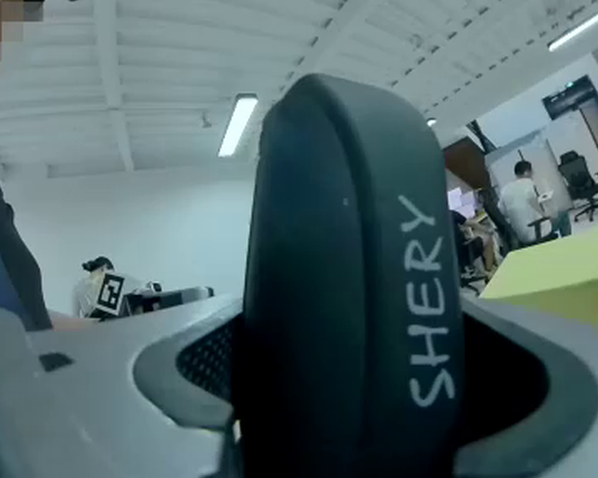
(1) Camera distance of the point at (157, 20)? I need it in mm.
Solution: 1349 mm.
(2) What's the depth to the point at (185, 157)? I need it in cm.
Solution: 350.0 cm.
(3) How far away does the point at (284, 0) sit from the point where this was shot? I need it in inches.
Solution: 54.6 in.
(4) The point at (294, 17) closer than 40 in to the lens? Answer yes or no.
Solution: No.
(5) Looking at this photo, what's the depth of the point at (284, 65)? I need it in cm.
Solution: 216.4 cm.
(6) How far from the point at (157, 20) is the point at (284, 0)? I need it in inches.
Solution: 38.5 in.
